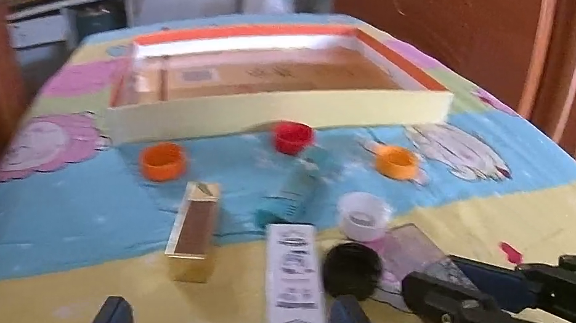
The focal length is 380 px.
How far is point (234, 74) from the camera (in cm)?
38.2
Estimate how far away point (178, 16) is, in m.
2.037
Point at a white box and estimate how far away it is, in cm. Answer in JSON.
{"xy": [294, 291], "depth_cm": 16.4}
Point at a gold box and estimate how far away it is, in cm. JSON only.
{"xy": [191, 239], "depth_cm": 18.0}
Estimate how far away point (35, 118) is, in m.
0.330
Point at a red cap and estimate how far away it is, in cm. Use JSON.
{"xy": [291, 136], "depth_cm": 28.0}
